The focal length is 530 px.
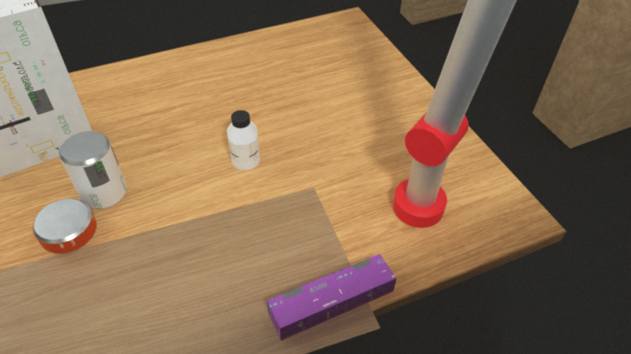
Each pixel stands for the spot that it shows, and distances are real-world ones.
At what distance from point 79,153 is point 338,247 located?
412 millimetres

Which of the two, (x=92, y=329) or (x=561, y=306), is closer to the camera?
(x=92, y=329)

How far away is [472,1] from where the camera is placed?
22.23 inches

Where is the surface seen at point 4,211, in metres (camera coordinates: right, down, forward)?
(-0.499, 0.055, 0.850)

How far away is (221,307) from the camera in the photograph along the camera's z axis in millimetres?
740

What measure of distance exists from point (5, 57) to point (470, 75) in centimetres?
65.5

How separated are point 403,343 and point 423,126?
1171 mm

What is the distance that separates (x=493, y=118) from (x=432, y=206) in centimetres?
175.3

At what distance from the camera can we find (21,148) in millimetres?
883

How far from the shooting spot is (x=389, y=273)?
738 mm

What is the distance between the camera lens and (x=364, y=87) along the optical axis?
107.2 cm

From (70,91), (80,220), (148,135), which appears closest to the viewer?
(80,220)

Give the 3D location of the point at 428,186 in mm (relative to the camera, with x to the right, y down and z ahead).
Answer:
(168, 14, 785)

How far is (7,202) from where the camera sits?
2.826 feet

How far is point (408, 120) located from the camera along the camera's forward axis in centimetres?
100.7

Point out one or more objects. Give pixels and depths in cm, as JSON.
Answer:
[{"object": "bottle", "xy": [243, 141], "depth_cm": 86.5}, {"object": "box", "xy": [330, 296], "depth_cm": 71.4}, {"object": "can", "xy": [64, 225], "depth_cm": 78.8}]

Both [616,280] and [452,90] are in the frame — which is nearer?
[452,90]

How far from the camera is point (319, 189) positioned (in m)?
0.888
